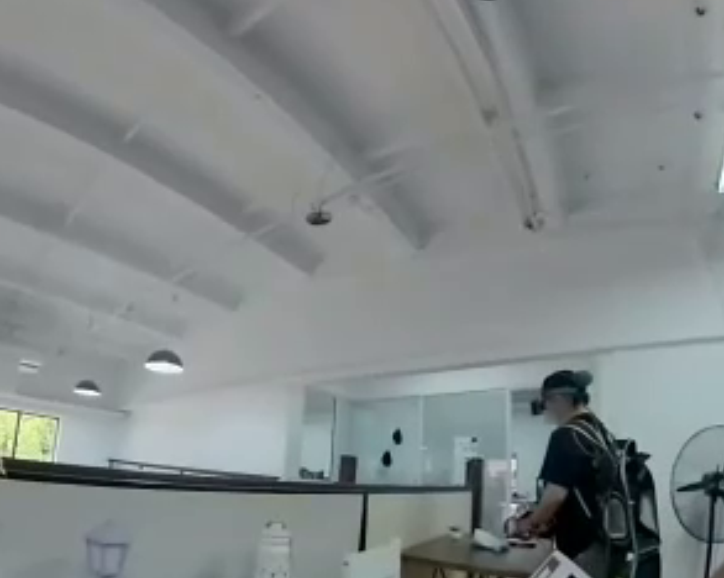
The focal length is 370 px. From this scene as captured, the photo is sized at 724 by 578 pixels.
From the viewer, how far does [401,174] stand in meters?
3.73

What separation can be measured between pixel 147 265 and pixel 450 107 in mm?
3863

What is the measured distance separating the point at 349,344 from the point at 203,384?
246.0 cm

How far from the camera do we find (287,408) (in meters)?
4.91

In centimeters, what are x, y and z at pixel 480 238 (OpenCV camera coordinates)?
(138.1, -61.3, 472.5)

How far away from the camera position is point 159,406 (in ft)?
17.07

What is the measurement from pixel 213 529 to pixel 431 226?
437.3 cm

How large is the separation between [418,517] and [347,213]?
10.995ft

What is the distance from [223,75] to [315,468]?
4840 millimetres

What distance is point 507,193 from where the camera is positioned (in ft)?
12.94

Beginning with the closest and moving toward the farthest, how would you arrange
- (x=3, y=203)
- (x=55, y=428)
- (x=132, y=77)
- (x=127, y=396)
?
(x=132, y=77)
(x=3, y=203)
(x=55, y=428)
(x=127, y=396)

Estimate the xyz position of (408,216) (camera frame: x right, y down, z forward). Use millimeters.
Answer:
(527, -812, 4508)

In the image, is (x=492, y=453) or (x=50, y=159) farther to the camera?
(x=492, y=453)

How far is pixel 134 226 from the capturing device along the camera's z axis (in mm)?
4150

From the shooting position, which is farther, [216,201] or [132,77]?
[216,201]

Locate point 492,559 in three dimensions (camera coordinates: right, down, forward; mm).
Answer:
(650, 1092, 1390)

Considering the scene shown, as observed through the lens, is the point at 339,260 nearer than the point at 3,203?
No

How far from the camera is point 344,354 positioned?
496.3 cm

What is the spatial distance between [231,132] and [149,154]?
828mm

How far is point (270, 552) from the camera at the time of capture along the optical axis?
2.073 ft

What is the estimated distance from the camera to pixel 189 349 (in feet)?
19.15

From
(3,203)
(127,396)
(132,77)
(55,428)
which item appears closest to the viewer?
(132,77)

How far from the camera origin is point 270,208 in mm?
4332
